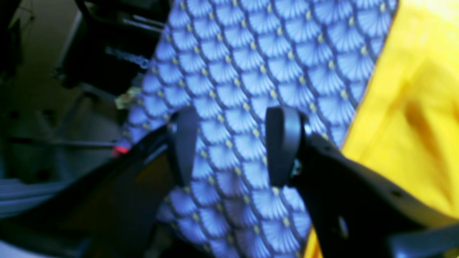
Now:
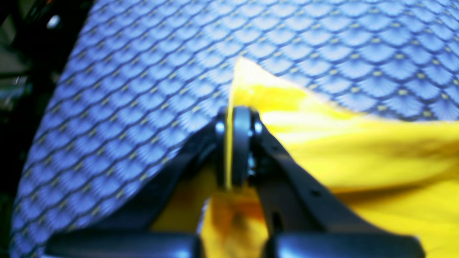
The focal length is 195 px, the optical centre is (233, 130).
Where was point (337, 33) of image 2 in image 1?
out of view
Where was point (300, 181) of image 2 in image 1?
on the gripper
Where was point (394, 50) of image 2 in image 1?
out of view
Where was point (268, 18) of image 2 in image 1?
out of view
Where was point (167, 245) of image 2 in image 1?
on the gripper
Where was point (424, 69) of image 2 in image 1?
out of view
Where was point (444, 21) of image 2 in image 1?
out of view
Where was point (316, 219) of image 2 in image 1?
on the gripper
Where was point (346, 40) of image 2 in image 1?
out of view
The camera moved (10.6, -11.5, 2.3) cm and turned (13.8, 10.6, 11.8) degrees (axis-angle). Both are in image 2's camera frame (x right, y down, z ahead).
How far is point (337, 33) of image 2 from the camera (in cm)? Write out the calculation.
In image 1: out of view, so can't triangulate
Depth ≈ 21.4 cm
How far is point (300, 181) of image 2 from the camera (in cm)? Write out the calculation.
In image 1: it moves with the camera, so can't triangulate
Depth ≈ 6.7 cm
